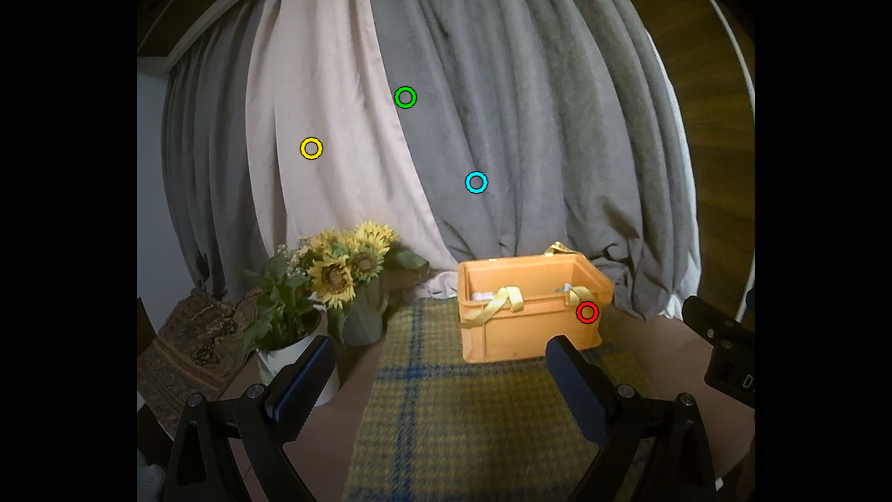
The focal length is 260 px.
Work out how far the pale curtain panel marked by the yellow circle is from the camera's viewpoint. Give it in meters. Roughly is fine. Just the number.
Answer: 0.53
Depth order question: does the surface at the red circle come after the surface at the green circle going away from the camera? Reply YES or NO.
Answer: NO
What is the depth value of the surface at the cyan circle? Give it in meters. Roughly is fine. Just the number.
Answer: 0.55
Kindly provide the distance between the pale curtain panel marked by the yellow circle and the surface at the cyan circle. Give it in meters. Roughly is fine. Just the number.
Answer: 0.41
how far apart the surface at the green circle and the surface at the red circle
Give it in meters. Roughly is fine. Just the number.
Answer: 0.60
